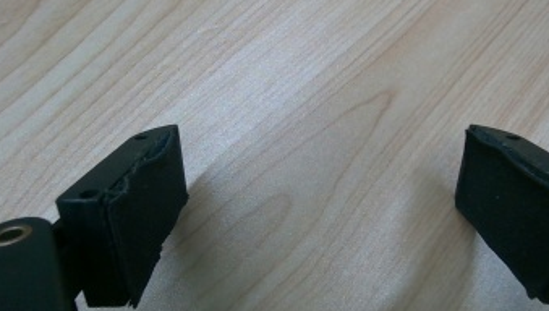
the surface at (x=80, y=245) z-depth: 2.6in
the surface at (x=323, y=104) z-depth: 4.5in
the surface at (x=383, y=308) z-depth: 3.5in
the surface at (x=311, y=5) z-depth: 5.2in
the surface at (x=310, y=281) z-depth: 3.7in
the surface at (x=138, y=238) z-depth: 2.9in
